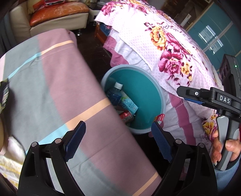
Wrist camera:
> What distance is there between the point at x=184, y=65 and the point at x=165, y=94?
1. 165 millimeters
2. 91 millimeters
1
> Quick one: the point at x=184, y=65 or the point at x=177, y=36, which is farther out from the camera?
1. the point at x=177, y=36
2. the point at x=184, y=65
1
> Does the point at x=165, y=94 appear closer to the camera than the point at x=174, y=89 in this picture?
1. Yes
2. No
2
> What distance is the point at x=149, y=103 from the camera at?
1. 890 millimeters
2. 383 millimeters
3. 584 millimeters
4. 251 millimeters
2
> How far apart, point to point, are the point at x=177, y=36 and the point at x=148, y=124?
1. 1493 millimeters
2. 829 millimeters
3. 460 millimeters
3
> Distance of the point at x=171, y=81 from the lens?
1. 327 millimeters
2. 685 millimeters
1
